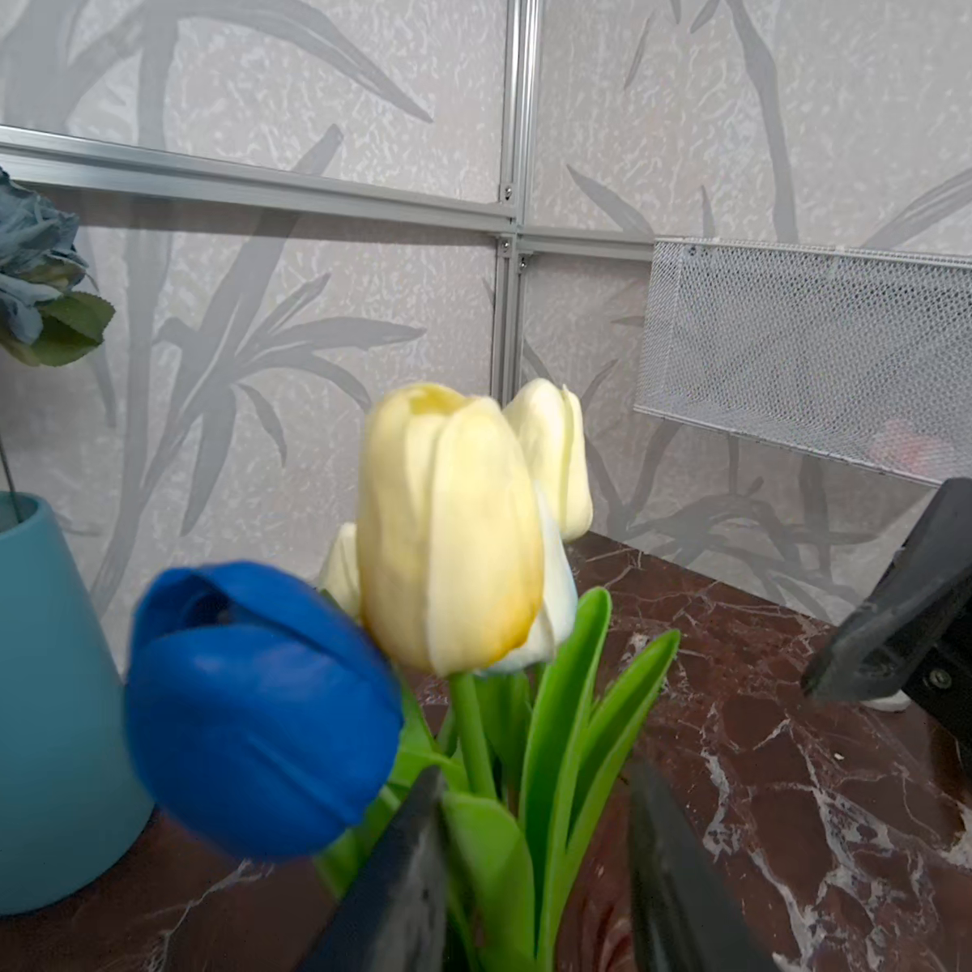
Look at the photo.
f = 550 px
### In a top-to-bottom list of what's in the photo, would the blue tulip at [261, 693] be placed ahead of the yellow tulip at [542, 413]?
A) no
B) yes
A

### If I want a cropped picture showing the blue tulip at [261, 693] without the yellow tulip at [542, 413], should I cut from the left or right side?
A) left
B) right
B

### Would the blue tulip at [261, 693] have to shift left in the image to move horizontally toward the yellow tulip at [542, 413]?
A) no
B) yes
A

